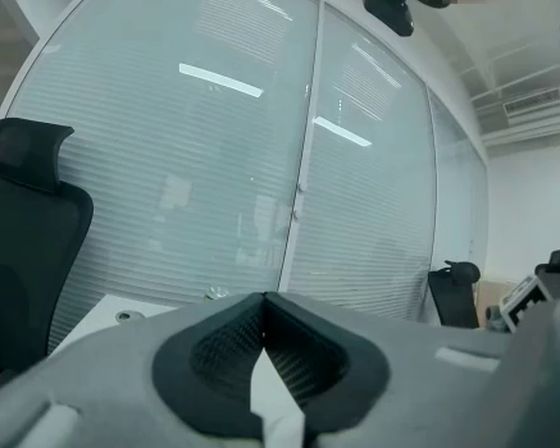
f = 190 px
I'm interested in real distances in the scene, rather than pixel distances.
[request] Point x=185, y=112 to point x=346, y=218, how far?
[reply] 71.0 centimeters
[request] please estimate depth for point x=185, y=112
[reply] 50.0 centimeters
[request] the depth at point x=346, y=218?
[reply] 77.6 centimeters
